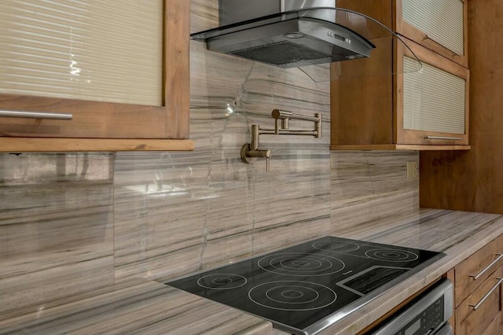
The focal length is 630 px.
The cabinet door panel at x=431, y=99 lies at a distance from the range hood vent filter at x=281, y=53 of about 3 ft.
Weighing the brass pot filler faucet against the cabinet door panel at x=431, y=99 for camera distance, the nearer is the brass pot filler faucet.
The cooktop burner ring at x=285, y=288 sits 6 ft from the camera.
